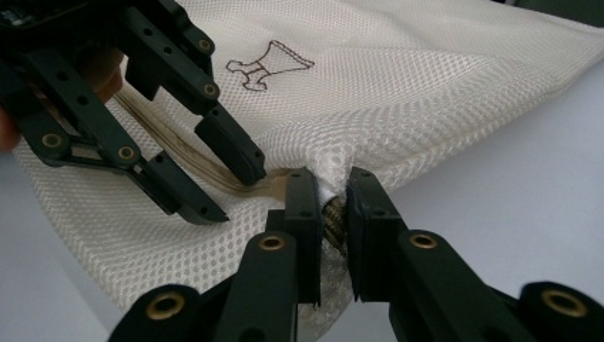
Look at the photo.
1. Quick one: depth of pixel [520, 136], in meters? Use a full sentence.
Pixel [520, 136] sits 0.224 m from the camera.
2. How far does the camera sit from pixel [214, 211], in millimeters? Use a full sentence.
The z-distance from the camera to pixel [214, 211] is 126 mm.
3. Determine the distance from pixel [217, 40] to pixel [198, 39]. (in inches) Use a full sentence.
The real-world distance between pixel [217, 40] and pixel [198, 39] is approximately 7.0 in.
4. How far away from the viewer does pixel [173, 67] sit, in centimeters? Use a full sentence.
The z-distance from the camera to pixel [173, 67] is 13.8 cm.
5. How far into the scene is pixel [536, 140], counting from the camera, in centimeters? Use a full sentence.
Relative to the camera, pixel [536, 140] sits at a depth of 22.1 cm.
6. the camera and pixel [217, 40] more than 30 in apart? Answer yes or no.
no
